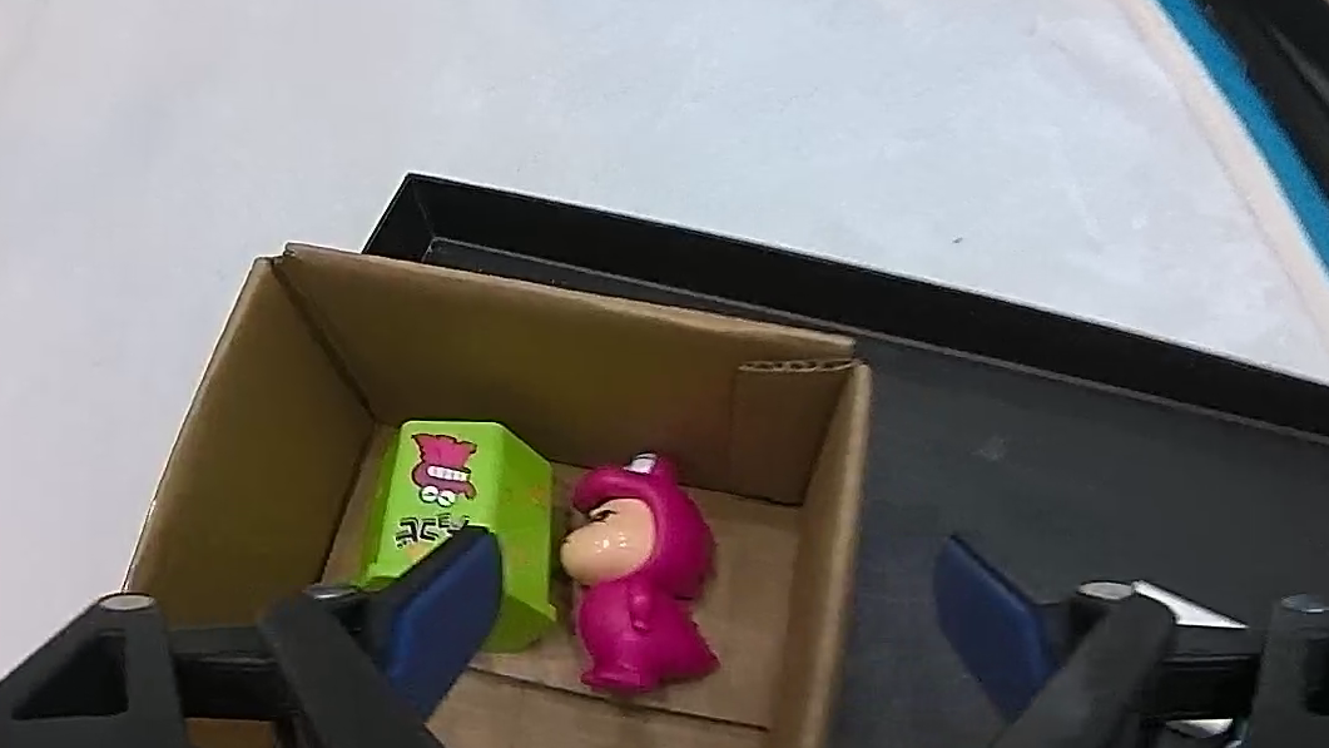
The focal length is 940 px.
[request] Across, is the magenta figurine bigger than 2 cm? Yes or no?
[reply] yes
[request] Do you think the magenta figurine or the black tray is closer to the camera?
[reply] magenta figurine
[request] Whats the length of the magenta figurine
Measure in centimetres. A rough figure will do. Just the number.
[reply] 6
